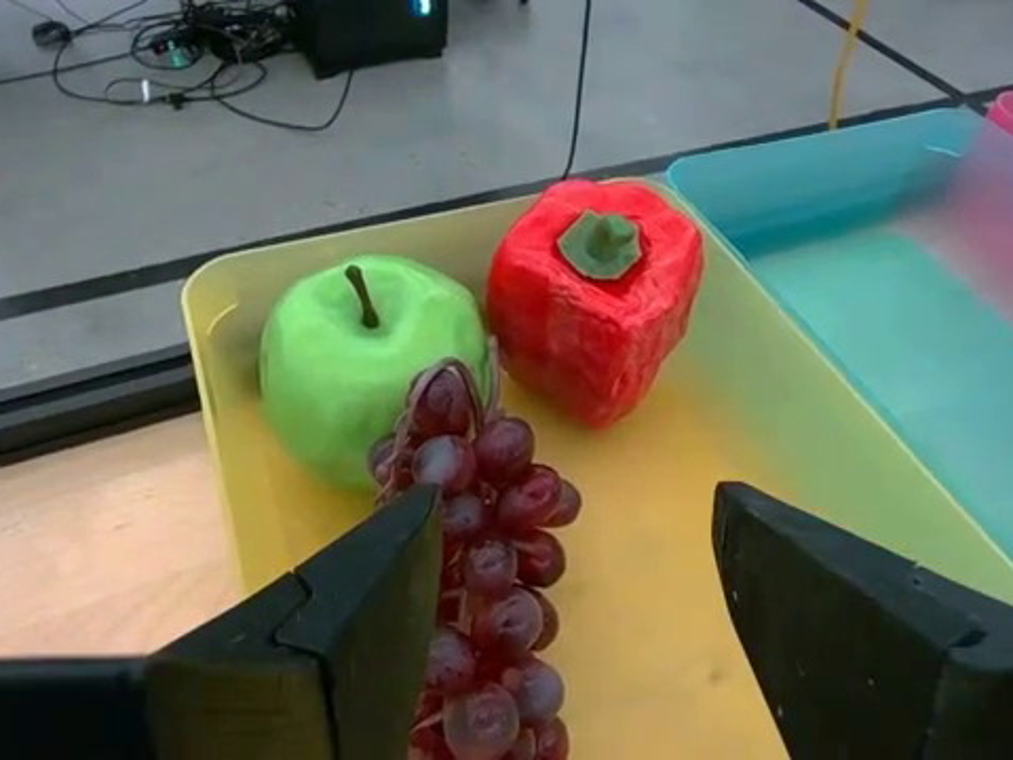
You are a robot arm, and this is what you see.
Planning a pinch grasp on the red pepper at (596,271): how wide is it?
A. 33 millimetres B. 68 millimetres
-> B.
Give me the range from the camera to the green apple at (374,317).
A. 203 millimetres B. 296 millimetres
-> A.
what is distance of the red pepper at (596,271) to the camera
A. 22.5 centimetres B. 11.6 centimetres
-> A.
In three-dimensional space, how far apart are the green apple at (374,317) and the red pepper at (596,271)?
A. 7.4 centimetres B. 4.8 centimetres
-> A.
